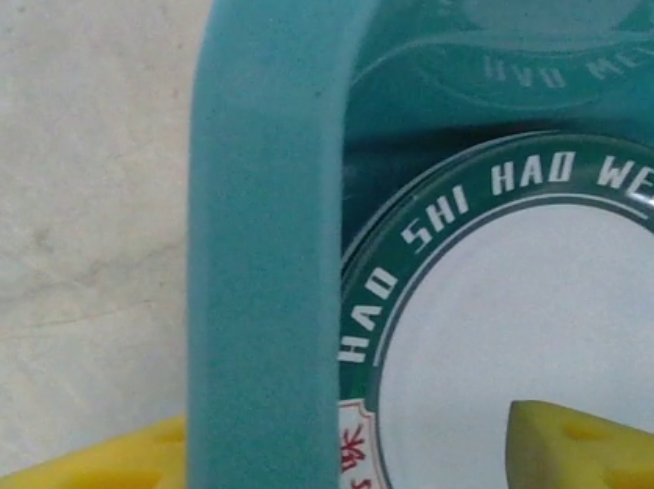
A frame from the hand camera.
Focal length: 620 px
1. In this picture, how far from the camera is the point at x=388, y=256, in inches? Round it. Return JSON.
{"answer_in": 8}
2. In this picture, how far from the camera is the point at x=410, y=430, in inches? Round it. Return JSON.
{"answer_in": 8}
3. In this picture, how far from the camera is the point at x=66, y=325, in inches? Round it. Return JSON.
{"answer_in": 9}
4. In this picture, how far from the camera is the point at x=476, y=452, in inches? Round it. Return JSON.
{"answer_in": 8}
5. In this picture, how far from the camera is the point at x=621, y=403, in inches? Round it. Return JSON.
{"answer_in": 9}
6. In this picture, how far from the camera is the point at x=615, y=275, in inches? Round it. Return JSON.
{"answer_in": 9}
